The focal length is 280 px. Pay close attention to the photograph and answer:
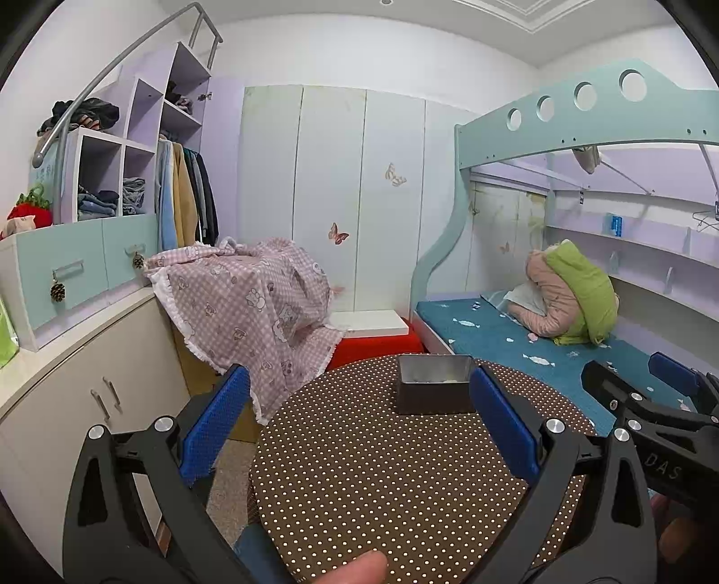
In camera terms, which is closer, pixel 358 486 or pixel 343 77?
pixel 358 486

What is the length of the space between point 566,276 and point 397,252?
41.56 inches

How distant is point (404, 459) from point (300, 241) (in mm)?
1458

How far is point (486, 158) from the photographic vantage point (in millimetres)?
1280

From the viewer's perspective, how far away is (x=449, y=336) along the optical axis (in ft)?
4.437

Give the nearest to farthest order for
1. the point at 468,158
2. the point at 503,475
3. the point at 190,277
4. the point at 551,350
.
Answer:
the point at 503,475 → the point at 190,277 → the point at 551,350 → the point at 468,158

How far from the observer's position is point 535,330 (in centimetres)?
131.0

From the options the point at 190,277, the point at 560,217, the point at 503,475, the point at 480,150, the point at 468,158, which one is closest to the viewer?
the point at 503,475

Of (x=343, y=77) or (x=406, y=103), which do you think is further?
(x=406, y=103)

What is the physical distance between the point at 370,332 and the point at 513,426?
1461 mm

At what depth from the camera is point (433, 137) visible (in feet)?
5.105

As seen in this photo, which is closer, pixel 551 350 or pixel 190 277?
pixel 190 277

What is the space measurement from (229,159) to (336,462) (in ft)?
5.264

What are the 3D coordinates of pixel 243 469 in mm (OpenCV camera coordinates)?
(-511, 793, 943)

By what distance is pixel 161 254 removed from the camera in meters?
0.902

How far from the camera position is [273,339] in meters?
0.933

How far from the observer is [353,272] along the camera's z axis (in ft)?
5.662

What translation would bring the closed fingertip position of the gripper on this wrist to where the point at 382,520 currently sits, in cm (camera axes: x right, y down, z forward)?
(2.5, 22.7, 9.9)

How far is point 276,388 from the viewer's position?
93.9 cm

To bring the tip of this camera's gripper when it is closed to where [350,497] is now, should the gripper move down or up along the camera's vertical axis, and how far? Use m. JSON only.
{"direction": "down", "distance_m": 0.216}

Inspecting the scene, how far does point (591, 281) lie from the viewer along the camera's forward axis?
3.661ft

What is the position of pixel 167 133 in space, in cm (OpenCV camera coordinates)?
(-108.0, -87.3, 107.7)

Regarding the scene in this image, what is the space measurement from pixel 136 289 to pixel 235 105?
119.3 centimetres

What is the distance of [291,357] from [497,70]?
2.455 meters

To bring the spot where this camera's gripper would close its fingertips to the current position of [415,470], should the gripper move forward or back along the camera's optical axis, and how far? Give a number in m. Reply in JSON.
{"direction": "forward", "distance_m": 0.176}

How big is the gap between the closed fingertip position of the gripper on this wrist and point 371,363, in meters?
0.474

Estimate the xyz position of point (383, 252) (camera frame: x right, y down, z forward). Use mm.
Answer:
(147, -230, 1720)
